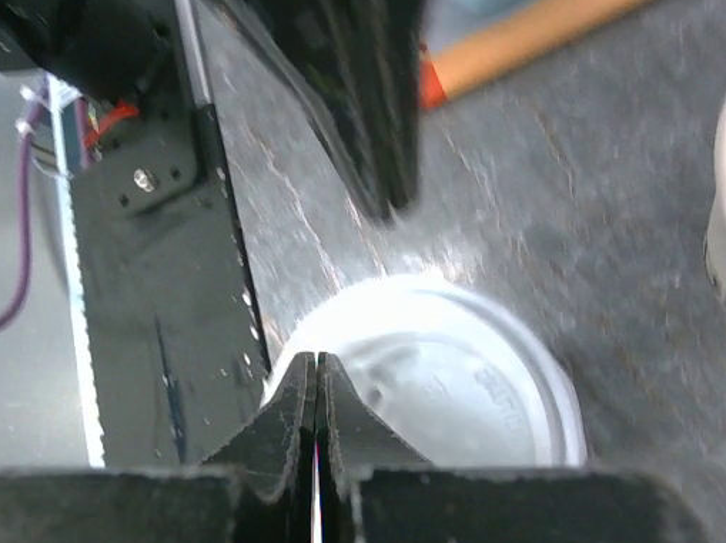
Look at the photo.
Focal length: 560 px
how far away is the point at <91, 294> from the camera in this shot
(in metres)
0.333

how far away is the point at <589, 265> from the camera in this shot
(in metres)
0.234

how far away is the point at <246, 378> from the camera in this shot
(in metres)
0.284

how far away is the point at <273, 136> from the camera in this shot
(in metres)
0.306

